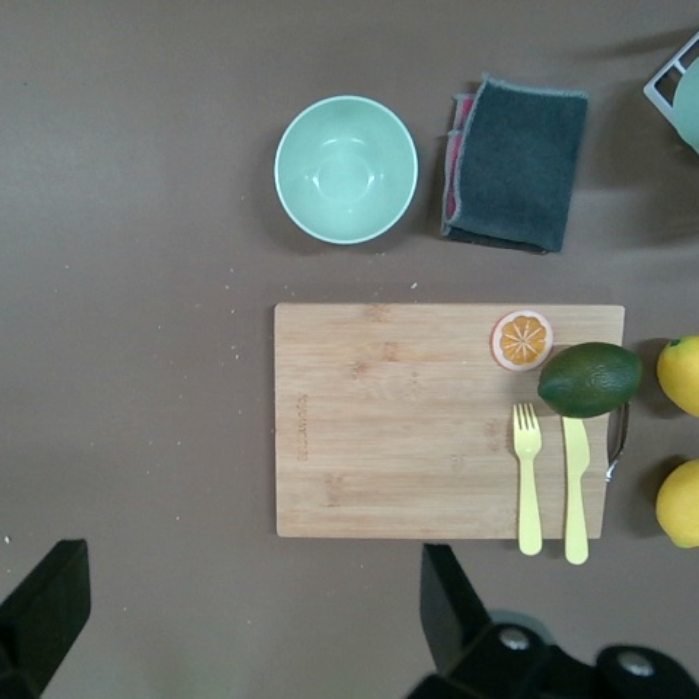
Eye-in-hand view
Q1. How much lateral travel brings the tool tip in line with the cutting board at pixel x=412, y=423? (in centimeters)
A1. right by 12.6

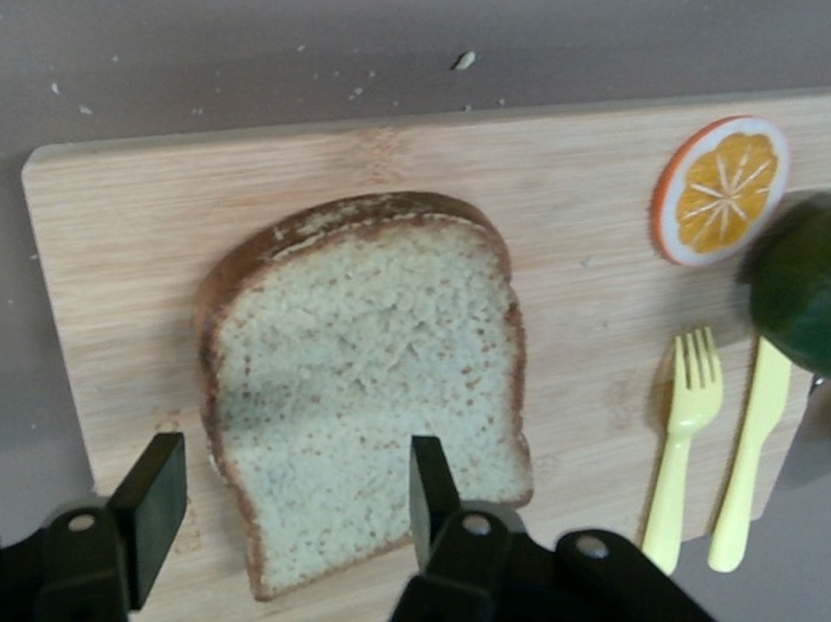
Q2. How much lateral travel brings the tool tip in line with the fork at pixel x=683, y=445? (in centimeters)
A2. right by 16.8

